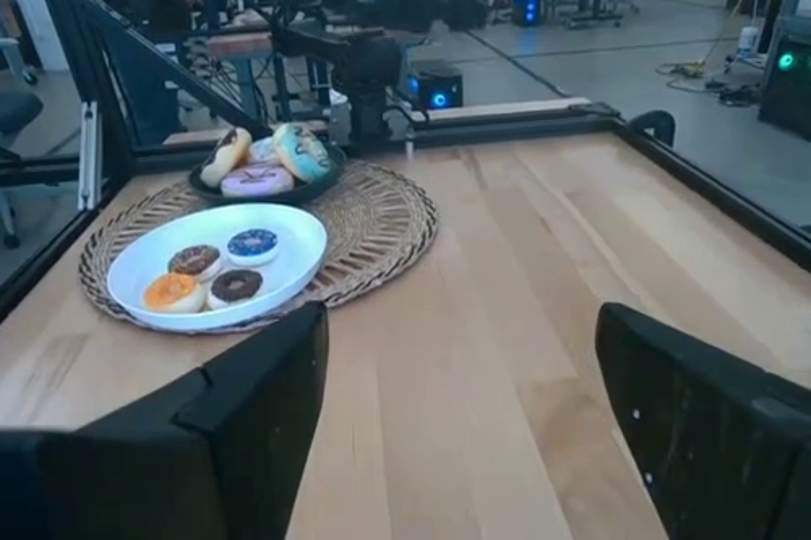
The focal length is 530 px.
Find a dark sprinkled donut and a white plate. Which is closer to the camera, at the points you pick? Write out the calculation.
Dark sprinkled donut: pixel (198, 257), depth ~ 48.6 cm
White plate: pixel (208, 226), depth ~ 55.5 cm
Compare the depths: 48.6 < 55.5
Closer to the camera: dark sprinkled donut
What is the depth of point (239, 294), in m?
0.429
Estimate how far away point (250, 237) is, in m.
0.513
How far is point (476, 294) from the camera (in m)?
0.462
